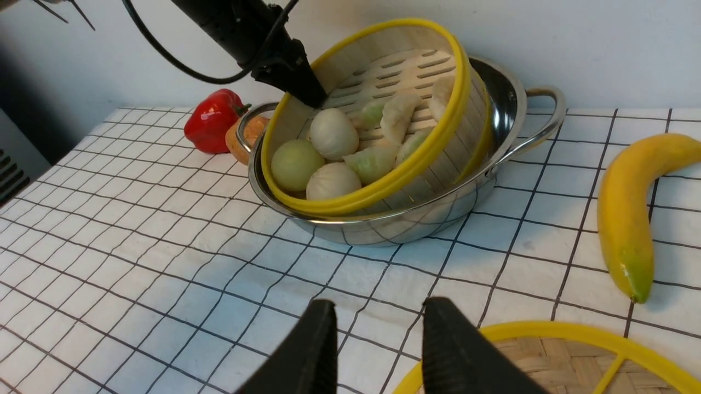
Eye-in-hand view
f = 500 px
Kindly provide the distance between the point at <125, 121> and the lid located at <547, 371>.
85.8cm
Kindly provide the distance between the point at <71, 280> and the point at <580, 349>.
56.2cm
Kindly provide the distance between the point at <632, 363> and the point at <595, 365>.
2.2cm
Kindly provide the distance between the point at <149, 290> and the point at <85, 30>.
51.3cm
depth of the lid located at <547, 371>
31.0cm
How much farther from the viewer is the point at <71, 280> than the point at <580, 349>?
27.8cm
